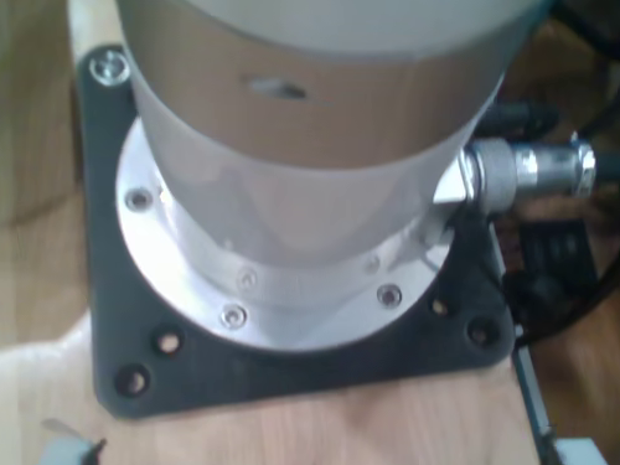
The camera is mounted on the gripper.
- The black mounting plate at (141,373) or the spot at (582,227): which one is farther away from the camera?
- Probably the spot at (582,227).
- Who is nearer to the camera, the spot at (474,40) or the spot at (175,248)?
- The spot at (474,40) is nearer the lens.
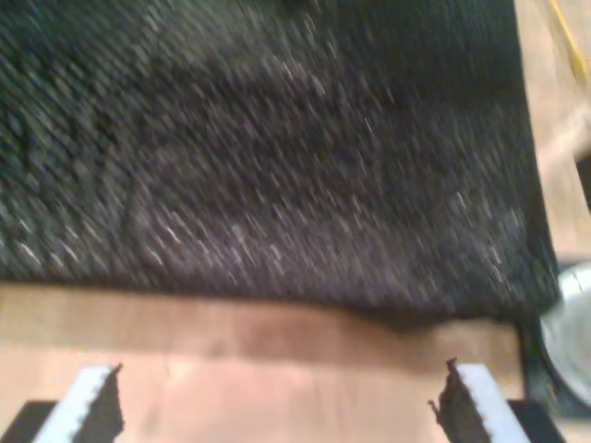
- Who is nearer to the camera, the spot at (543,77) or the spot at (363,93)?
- The spot at (363,93) is nearer the lens.
